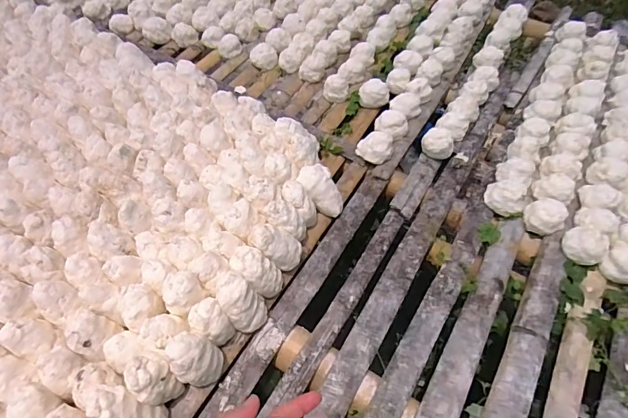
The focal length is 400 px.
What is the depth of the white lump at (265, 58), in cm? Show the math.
Opposite edges: (249, 57), (278, 57)
True size ≈ 8.4 cm
Size in pixels = 278 - 249 = 29 px
Distance = focal length × true size / size in pixels = 400 × 8.4 / 29 = 115.9 cm
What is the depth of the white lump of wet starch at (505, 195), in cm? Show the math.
Opposite edges: (483, 198), (526, 198)
True size ≈ 9.1 cm
Size in pixels = 526 - 483 = 43 px
Distance = focal length × true size / size in pixels = 400 × 9.1 / 43 = 84.7 cm
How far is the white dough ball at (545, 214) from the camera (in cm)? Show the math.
Opposite edges: (523, 216), (568, 216)
True size ≈ 9.2 cm
Size in pixels = 568 - 523 = 45 px
Distance = focal length × true size / size in pixels = 400 × 9.2 / 45 = 81.8 cm
